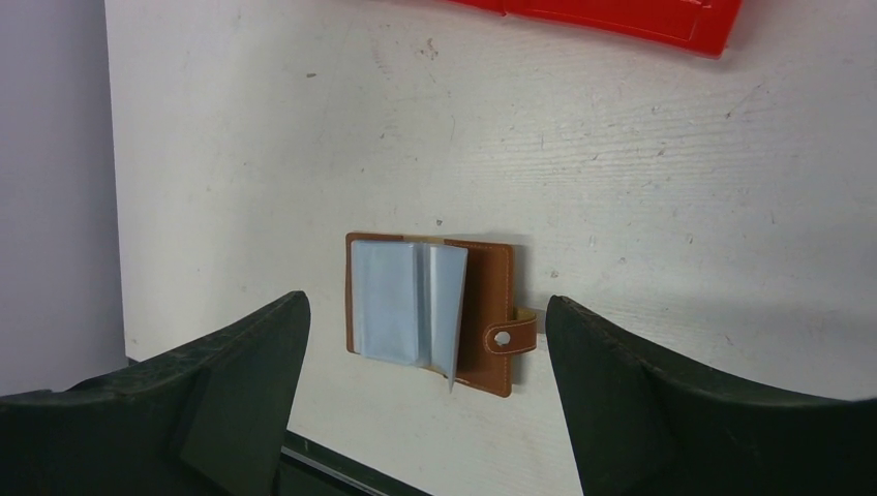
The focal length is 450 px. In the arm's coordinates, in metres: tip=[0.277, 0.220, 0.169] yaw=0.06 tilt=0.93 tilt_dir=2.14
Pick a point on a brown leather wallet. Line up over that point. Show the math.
Brown leather wallet: pixel (486, 311)
Where the gripper would land: (570, 255)
Offset right in the picture: about -0.054 m
Offset up in the picture: about -0.042 m
Picture right, in the arm's axes = (cos(yaw), sin(yaw)) = (cos(0.06), sin(0.06)) = (0.998, 0.060)
Picture up, in the arm's axes = (-sin(yaw), cos(yaw)) = (-0.060, 0.998)
Move = offset right * picture right + offset up * picture up = -0.054 * (0.998, 0.060) + (-0.042) * (-0.060, 0.998) = (-0.051, -0.045) m
Goal = tip + move = (0.277, 0.220) + (-0.051, -0.045) = (0.226, 0.175) m
Length of the move = sqrt((-0.051)^2 + (-0.045)^2) = 0.068 m
Lined up before moving (within 0.02 m)? 0.068 >= 0.02, so no
